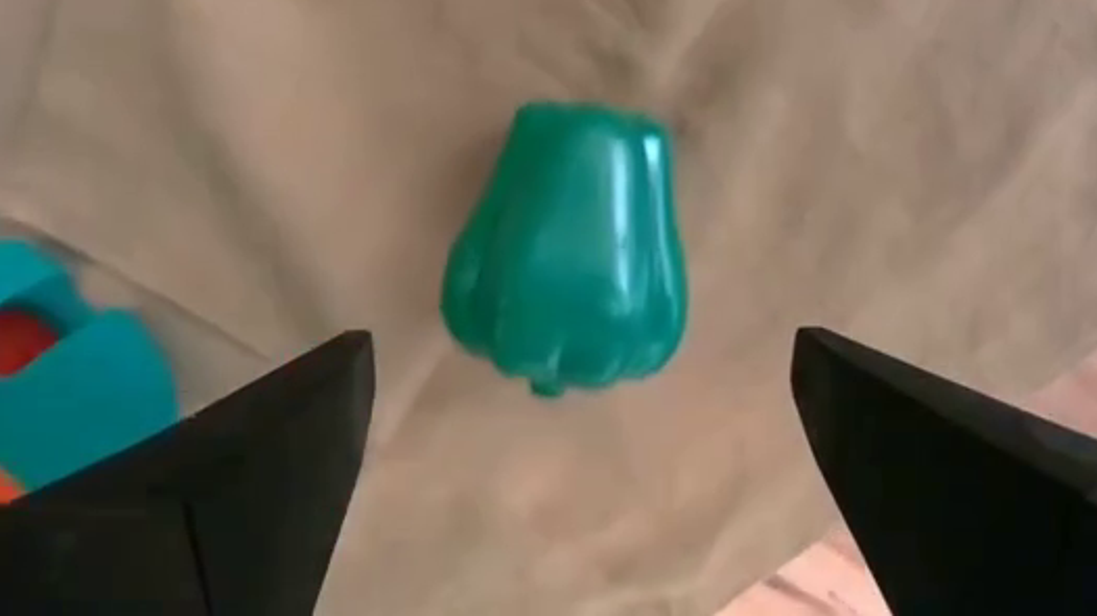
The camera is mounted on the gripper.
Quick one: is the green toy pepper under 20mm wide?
nope
